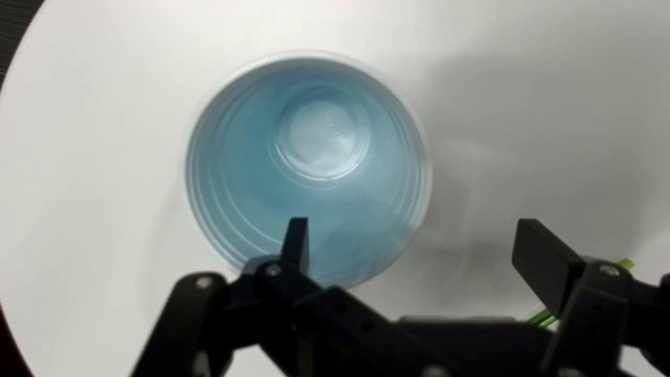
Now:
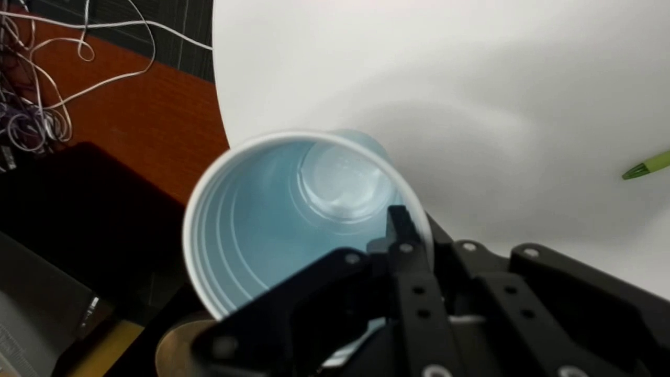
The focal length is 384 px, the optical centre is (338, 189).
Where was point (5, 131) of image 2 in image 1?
out of view
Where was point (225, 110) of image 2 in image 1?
[31, 361]
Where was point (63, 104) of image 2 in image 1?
out of view
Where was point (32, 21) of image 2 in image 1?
out of view
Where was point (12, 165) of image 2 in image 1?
out of view
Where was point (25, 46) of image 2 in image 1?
out of view
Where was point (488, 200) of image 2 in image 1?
out of view
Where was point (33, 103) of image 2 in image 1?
out of view
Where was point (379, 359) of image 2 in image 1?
on the gripper
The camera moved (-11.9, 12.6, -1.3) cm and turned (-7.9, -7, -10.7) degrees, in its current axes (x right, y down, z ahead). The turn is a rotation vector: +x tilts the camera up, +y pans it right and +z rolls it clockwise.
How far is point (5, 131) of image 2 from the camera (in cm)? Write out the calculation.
In image 1: out of view, so can't triangulate
Depth ≈ 135.2 cm
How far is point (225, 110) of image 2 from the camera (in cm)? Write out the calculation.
In image 1: (31, 361)
Lens distortion: small
Corrected for the turn = (31, 361) rotated by (7.9, 7, 10.7) degrees = (93, 242)
Disparity in x = 93 - 225 = -132 px
Pixels from centre = 93 - 338 = -245 px
Depth = (focal length × move right - pixels from centre × move ahead) / disparity = (384 × (-11.9) - (-245) × (-1.3)) / (-132) = (-4569.6 - 318.5) / (-132) = -4888.1 / (-132) = 37.0 cm
